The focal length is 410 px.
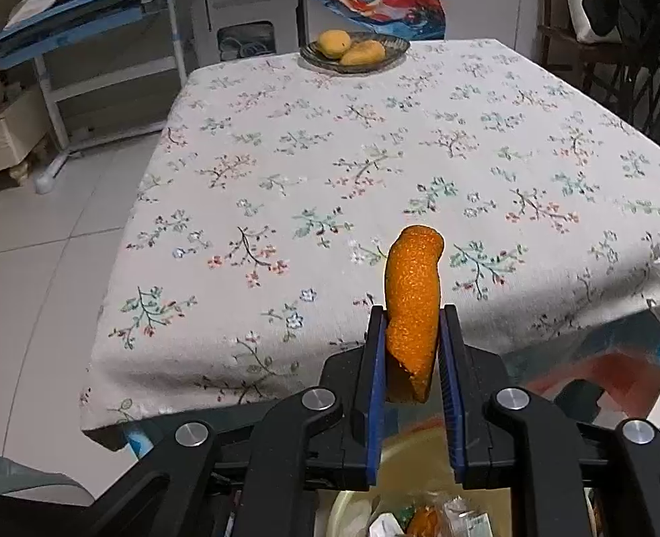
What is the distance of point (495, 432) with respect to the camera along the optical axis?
0.235ft

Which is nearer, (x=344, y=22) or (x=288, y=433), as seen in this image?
(x=288, y=433)

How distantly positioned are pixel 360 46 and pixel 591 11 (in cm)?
94.9

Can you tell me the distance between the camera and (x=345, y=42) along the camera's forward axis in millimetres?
513

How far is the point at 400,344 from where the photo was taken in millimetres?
105

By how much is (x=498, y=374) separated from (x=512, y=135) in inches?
12.75

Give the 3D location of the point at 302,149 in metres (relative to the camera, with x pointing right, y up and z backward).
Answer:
(-0.026, 0.104, -0.355)

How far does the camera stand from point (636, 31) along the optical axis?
0.78m

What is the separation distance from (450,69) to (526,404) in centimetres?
50.7

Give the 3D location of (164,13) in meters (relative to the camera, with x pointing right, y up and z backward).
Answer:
(-0.651, 0.876, -1.214)

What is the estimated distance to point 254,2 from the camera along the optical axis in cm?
111.4

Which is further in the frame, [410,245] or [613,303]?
[613,303]

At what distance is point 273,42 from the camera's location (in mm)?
1225

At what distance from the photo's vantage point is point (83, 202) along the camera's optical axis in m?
1.14

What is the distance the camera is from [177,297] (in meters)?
0.24

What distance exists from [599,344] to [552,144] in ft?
0.65

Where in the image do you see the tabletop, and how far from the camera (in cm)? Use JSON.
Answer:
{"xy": [411, 154], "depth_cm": 33.4}

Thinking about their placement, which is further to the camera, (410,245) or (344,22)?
(344,22)
